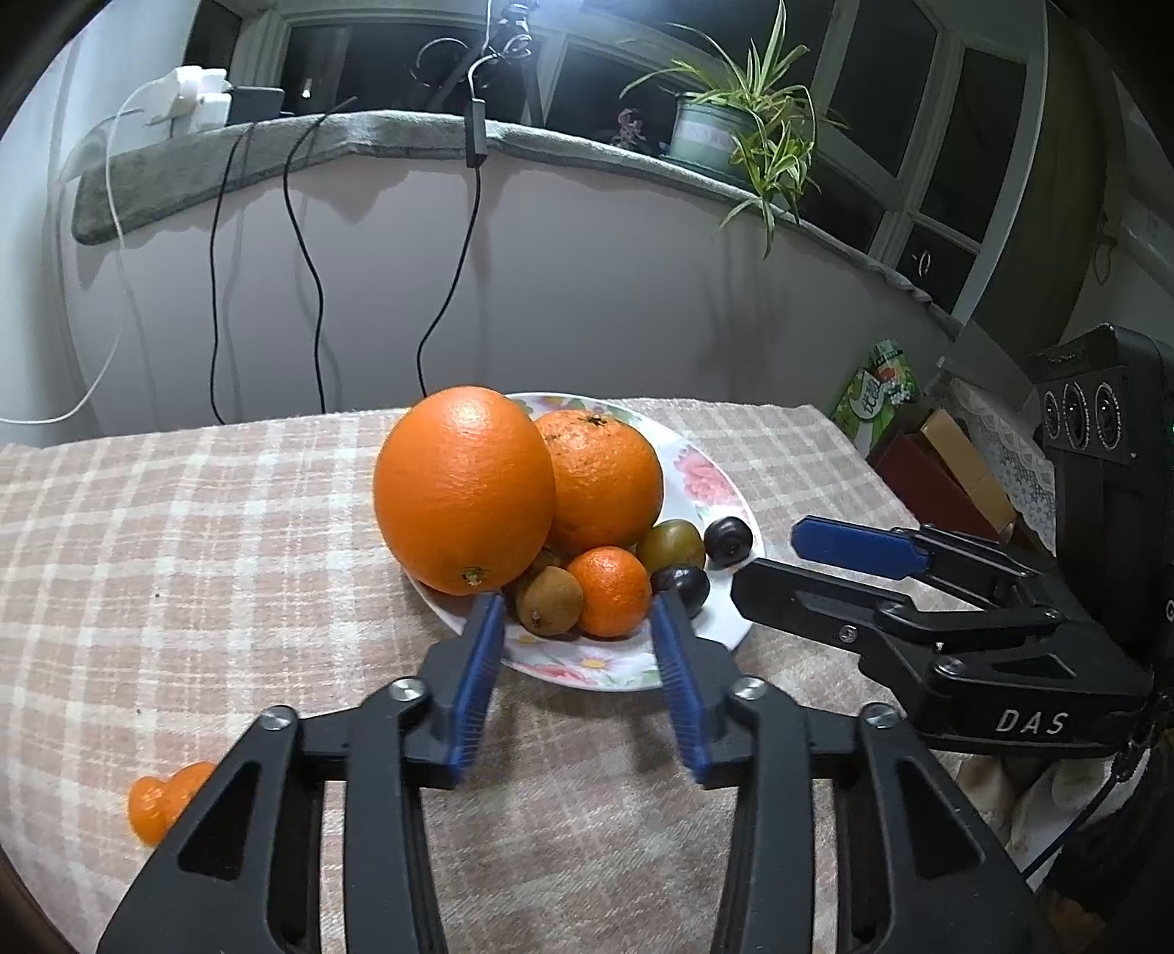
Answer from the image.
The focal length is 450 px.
Operator: Which side of the potted plant, right or left in the image, would need padding to protect it from a sideways knock against the small brown round fruit at <552, 597>?
Robot: Left.
Operator: Counting pixel columns from the left edge, does the potted plant sit in a higher-numbered column than the small brown round fruit at <552, 597>?
Robot: Yes.
Operator: For which would a laser rangefinder at the camera measure a longer light flight time: the small brown round fruit at <552, 597> or the potted plant?
Robot: The potted plant.
